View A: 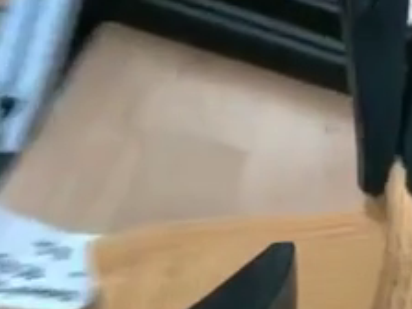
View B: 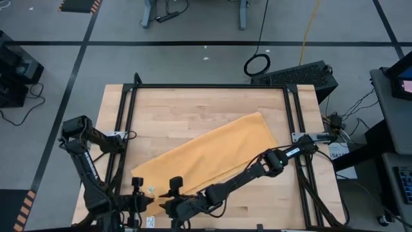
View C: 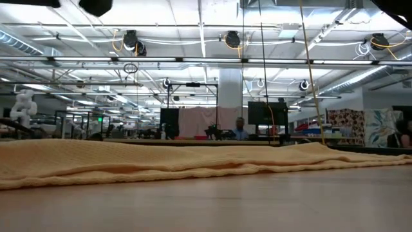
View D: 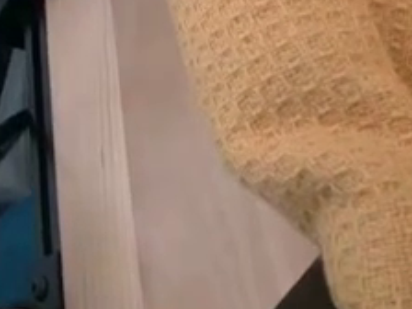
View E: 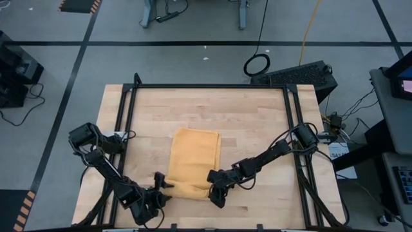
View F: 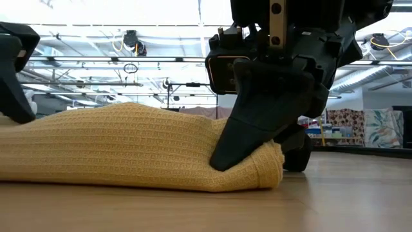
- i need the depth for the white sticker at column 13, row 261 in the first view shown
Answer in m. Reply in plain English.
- The white sticker at column 13, row 261 in the first view shown sits 0.230 metres from the camera.
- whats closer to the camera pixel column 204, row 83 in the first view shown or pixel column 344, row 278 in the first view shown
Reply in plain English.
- Between pixel column 204, row 83 in the first view shown and pixel column 344, row 278 in the first view shown, the one that comes first in depth is pixel column 344, row 278 in the first view shown.
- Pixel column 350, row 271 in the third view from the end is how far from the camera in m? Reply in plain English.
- The distance from the camera to pixel column 350, row 271 in the third view from the end is 0.074 metres.
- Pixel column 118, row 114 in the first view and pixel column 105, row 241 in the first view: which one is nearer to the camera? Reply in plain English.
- Of pixel column 118, row 114 in the first view and pixel column 105, row 241 in the first view, nearest the camera position is pixel column 105, row 241 in the first view.
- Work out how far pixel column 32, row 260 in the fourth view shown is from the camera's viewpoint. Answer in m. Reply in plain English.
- From where the picture was taken, pixel column 32, row 260 in the fourth view shown is about 0.201 metres away.
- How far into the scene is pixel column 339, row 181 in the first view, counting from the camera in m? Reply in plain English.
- The distance between the lens and pixel column 339, row 181 in the first view is 0.290 metres.
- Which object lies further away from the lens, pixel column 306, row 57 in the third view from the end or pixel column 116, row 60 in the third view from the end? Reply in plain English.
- Comparing pixel column 306, row 57 in the third view from the end with pixel column 116, row 60 in the third view from the end, the object at greater depth is pixel column 116, row 60 in the third view from the end.
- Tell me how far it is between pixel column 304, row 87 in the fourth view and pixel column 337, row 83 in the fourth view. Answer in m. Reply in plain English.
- The actual distance between pixel column 304, row 87 in the fourth view and pixel column 337, row 83 in the fourth view is close to 0.005 metres.
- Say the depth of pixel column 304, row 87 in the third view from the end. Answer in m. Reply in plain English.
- Relative to the camera, pixel column 304, row 87 in the third view from the end sits at a depth of 0.087 metres.
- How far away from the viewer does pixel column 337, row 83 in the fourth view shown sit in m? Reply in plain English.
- The z-distance from the camera to pixel column 337, row 83 in the fourth view shown is 0.086 metres.
